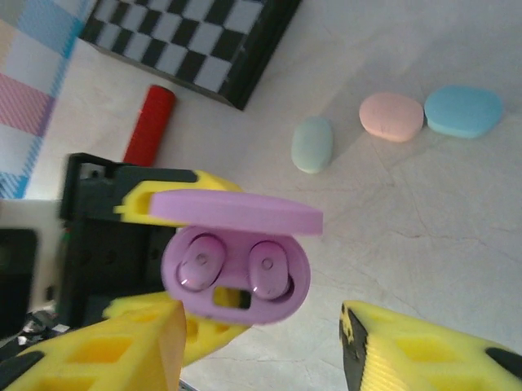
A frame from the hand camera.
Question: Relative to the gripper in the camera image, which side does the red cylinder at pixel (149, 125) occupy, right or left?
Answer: left

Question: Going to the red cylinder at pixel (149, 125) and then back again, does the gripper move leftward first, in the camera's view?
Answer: yes

